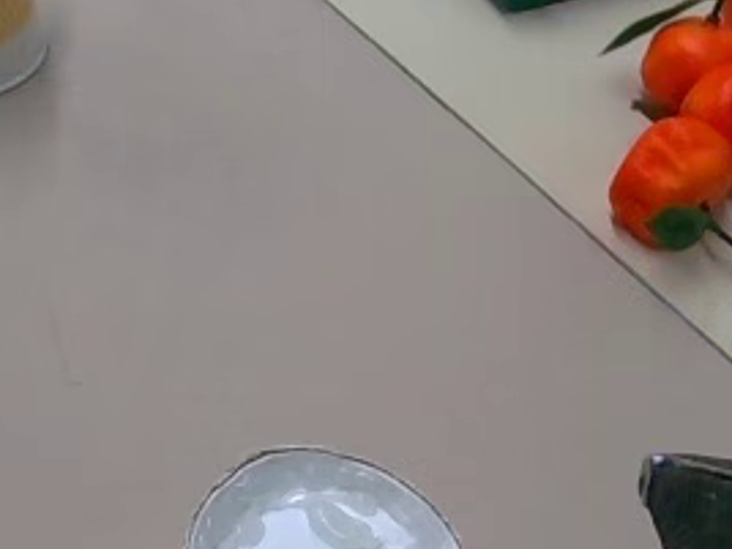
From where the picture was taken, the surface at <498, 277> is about 0.373 meters away.
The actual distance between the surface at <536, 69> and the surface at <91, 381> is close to 0.232 meters.
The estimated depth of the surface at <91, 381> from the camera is 0.321 meters.
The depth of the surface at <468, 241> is 0.384 meters.
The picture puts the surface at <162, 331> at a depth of 0.339 meters.
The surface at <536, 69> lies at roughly 0.458 meters from the camera.
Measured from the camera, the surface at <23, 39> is 0.409 meters away.
